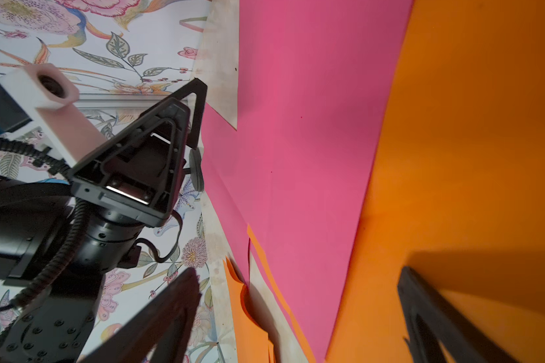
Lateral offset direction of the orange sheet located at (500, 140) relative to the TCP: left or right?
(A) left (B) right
B
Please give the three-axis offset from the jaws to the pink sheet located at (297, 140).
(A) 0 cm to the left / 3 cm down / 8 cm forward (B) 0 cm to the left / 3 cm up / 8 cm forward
B
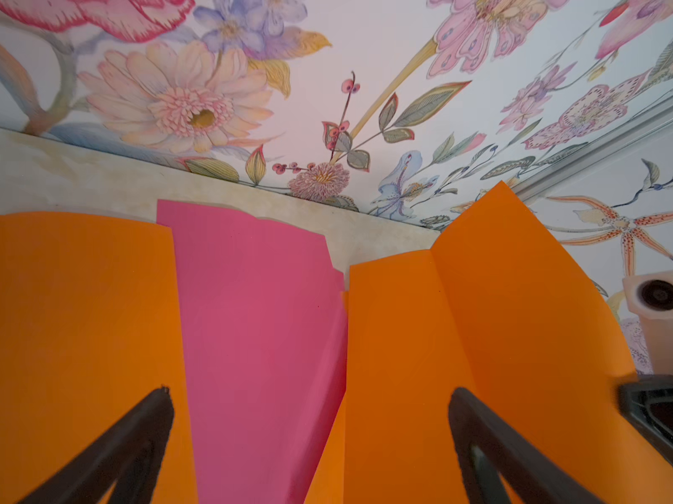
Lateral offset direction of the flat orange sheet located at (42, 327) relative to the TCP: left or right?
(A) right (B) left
B
